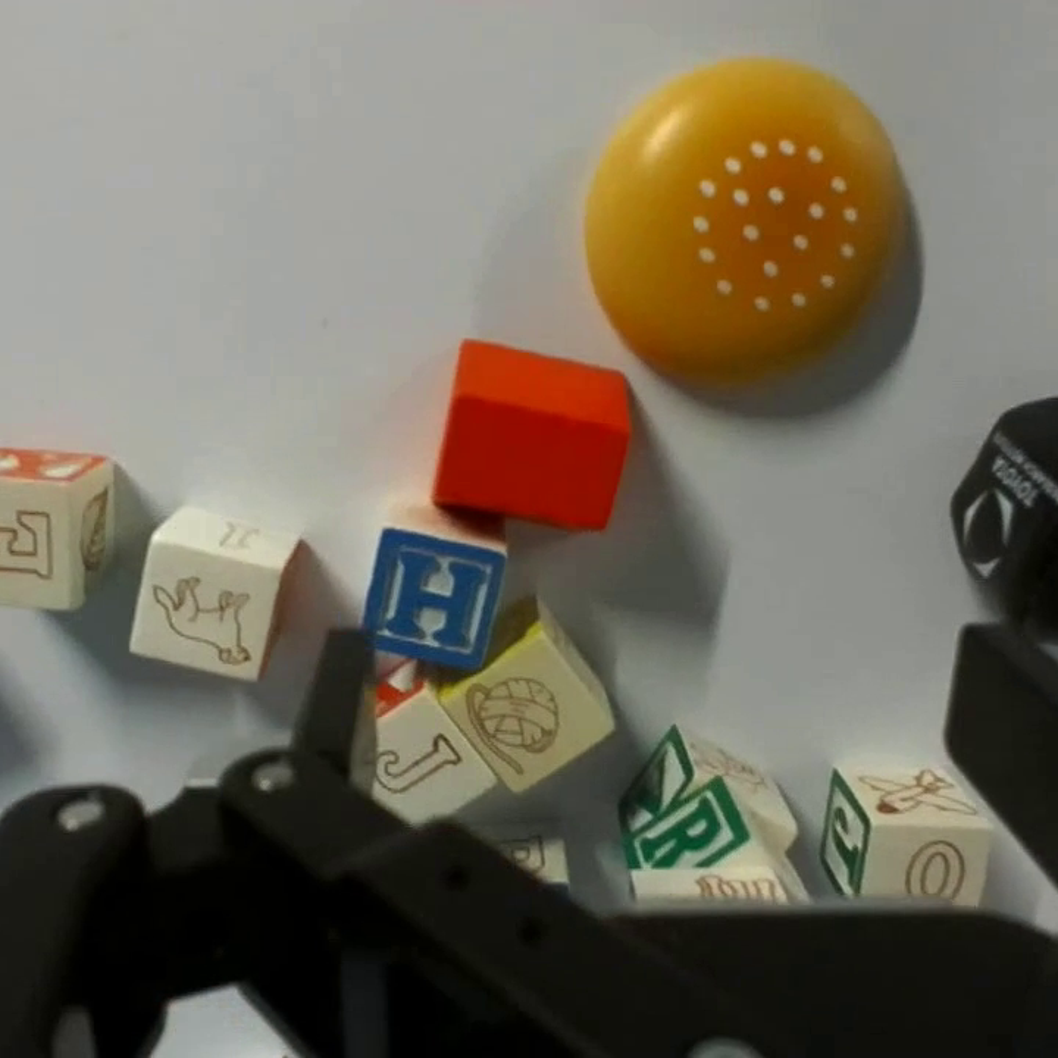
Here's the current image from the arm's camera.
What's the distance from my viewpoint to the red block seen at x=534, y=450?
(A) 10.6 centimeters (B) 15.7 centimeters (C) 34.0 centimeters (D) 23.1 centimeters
D
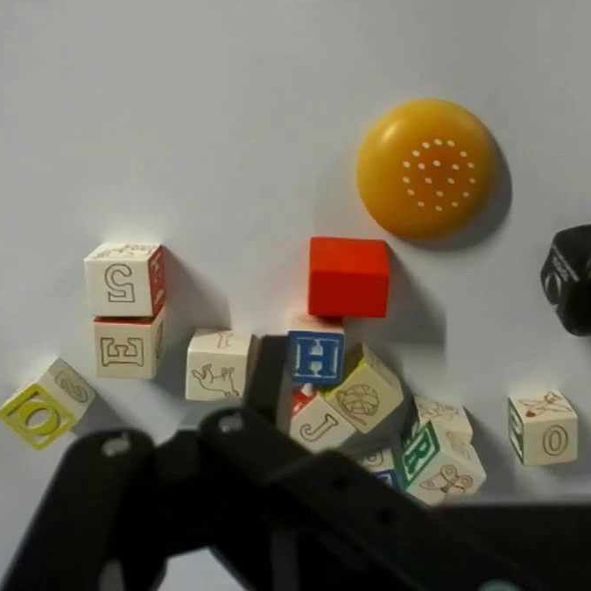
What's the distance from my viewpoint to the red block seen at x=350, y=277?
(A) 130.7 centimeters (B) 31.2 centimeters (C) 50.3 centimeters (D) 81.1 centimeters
B
